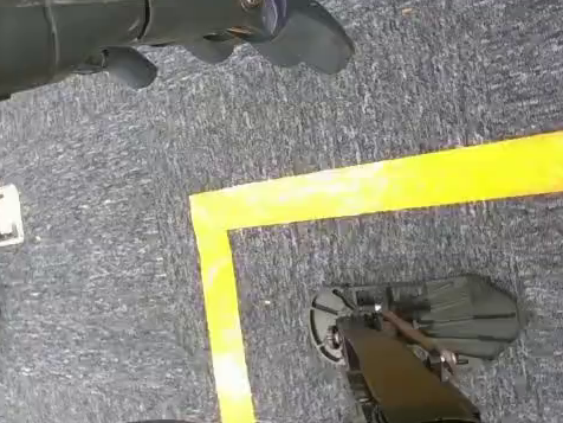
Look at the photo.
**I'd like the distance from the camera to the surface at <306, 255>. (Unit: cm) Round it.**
63 cm

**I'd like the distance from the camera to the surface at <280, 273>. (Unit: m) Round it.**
0.65 m

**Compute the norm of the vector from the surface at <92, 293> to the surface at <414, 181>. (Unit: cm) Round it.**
54 cm

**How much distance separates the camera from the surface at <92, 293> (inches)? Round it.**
32 in

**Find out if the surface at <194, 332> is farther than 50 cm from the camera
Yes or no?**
yes

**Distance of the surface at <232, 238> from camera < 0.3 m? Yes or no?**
no

